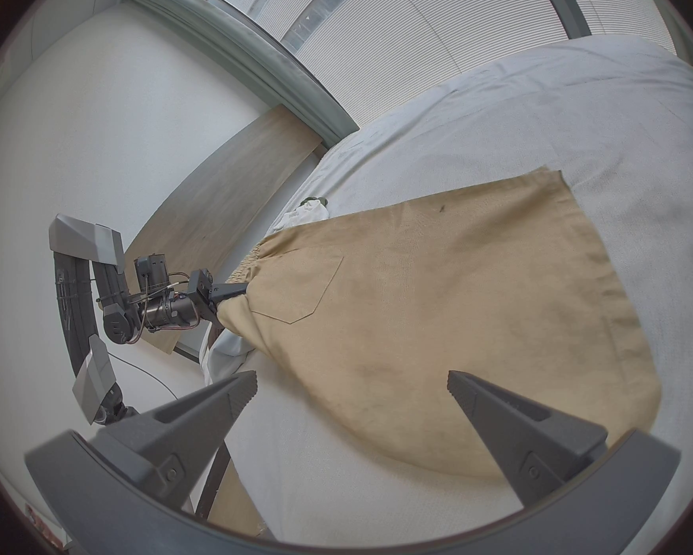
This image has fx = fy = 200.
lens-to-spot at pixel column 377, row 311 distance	178 mm
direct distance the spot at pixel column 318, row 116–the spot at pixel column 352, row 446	1475 mm
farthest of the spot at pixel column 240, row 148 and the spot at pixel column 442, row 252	The spot at pixel column 240, row 148
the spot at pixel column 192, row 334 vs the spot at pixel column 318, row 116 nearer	The spot at pixel column 192, row 334
